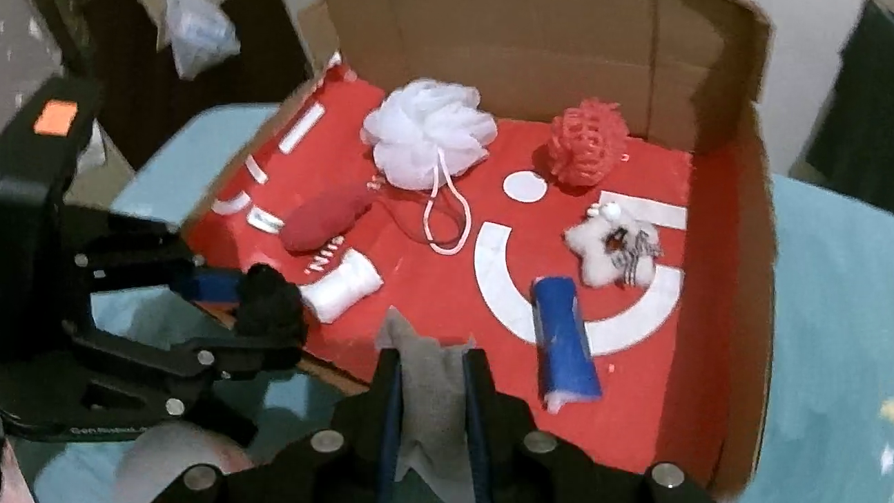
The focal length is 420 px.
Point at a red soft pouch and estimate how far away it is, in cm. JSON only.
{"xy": [323, 222], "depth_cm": 29.3}
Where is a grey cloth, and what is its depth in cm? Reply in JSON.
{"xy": [433, 398], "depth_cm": 11.3}
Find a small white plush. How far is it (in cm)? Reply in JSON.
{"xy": [616, 253], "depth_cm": 23.8}
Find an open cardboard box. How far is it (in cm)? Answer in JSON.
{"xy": [734, 260], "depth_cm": 19.8}
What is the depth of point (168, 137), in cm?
109.8
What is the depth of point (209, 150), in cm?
47.3
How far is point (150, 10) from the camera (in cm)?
87.1
